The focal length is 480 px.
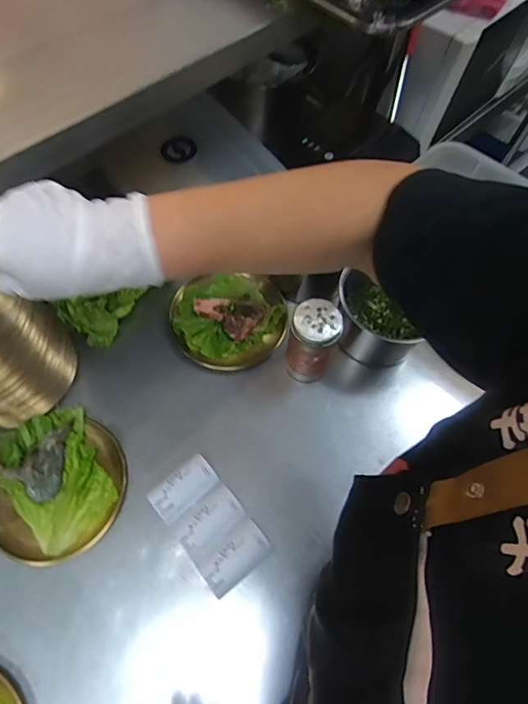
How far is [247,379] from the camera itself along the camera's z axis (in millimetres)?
645

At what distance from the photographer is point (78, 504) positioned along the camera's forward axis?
21.90 inches

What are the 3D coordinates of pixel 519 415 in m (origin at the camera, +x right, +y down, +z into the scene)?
(0.119, 0.029, 0.236)

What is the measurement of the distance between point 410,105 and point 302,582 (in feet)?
2.726

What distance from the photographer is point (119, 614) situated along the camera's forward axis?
1.730ft

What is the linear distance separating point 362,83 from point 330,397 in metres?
0.606

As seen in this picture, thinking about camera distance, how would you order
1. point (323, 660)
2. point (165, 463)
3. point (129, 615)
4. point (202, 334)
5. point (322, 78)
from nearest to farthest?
point (323, 660), point (129, 615), point (165, 463), point (202, 334), point (322, 78)

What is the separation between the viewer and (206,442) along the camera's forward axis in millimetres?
607

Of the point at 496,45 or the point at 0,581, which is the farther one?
the point at 496,45

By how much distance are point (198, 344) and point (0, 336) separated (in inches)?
9.93

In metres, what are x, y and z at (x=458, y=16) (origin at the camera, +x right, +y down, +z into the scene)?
(0.290, -0.503, 0.703)

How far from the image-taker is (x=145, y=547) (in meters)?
0.550

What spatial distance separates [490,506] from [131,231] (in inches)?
10.03

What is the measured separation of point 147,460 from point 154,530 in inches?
3.34

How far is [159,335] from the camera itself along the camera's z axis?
0.658 metres

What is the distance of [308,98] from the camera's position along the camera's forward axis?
36.34 inches

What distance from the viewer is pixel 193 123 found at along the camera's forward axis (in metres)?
0.701

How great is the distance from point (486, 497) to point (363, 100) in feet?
2.850

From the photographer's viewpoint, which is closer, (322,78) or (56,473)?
(56,473)

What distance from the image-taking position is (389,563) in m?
0.264

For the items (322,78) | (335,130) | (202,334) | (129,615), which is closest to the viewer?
(129,615)

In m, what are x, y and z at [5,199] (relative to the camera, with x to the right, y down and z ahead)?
(-0.172, -0.101, 0.297)

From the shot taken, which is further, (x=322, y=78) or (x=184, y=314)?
(x=322, y=78)
